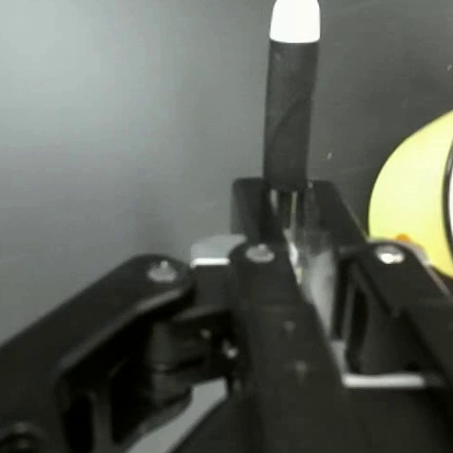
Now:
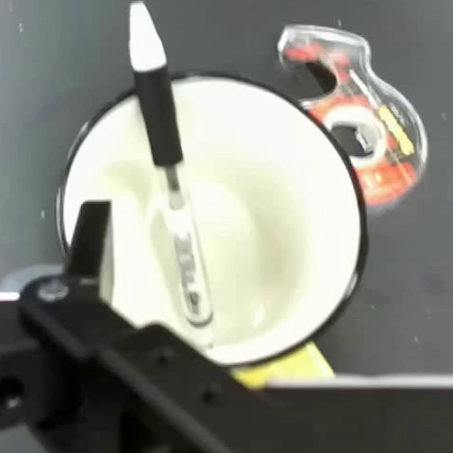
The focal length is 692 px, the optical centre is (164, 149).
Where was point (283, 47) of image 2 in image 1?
out of view
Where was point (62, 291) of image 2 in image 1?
on the gripper
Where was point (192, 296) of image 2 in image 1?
out of view
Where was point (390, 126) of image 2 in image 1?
out of view
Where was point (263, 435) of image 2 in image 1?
on the gripper
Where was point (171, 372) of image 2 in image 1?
on the gripper
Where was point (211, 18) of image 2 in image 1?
out of view
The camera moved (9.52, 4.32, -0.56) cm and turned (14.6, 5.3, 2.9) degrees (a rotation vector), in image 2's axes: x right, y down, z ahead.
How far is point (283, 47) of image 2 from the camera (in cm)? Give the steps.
Same point in image 1: out of view, so can't triangulate
Depth by eye ≈ 33.0 cm
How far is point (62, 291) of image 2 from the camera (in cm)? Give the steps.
Same point in image 1: it moves with the camera, so can't triangulate
Depth by eye ≈ 11.7 cm
